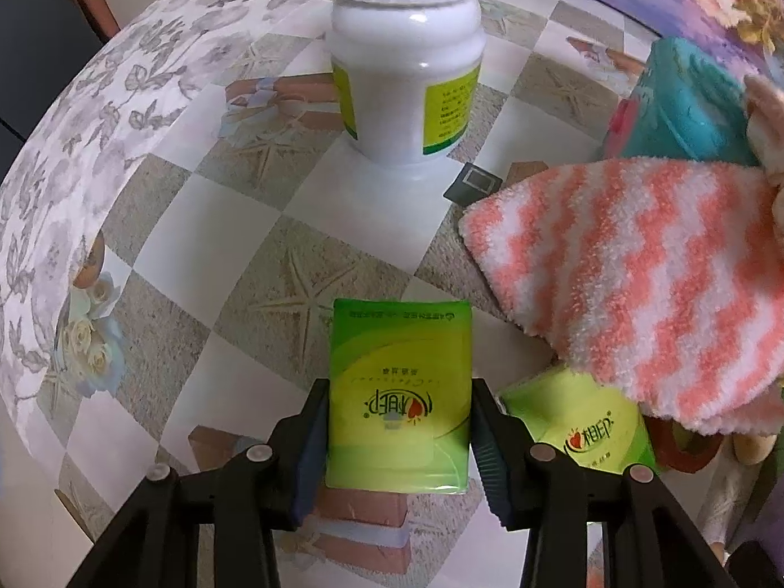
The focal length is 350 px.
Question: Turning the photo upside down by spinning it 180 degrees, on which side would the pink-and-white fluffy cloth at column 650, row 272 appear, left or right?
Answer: left

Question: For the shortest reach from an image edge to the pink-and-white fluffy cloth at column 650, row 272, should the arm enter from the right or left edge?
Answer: right

